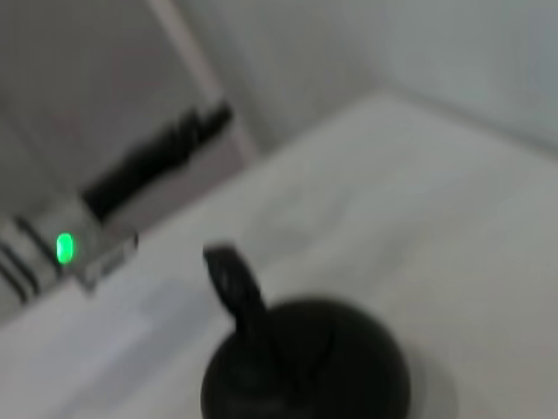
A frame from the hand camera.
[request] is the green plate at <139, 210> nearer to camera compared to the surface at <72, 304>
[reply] I don't see the green plate anywhere in the frame.
[request] Distance of the surface at <194, 300> from the lens?
[reply] The depth is 675 millimetres.
[request] Depth to the surface at <279, 329>, please.
[reply] Maybe 468 millimetres.
[request] How far is the teapot at <306, 390> from where the picture was taken?
[reply] Looks like 429 millimetres.
[request] Give a pixel on the table, and its distance along the optical axis in mm.
[reply] <523, 257>, 534 millimetres
